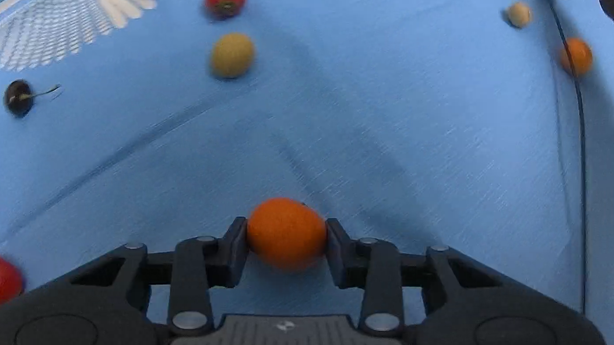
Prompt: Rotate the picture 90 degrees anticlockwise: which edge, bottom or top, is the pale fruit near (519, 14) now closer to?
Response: top

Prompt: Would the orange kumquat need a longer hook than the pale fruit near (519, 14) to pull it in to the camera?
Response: no

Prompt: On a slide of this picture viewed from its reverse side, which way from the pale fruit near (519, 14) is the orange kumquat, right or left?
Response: right

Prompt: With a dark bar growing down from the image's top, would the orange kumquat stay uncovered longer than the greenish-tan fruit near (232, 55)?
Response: yes

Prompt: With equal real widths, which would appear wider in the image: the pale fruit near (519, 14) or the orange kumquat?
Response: the orange kumquat

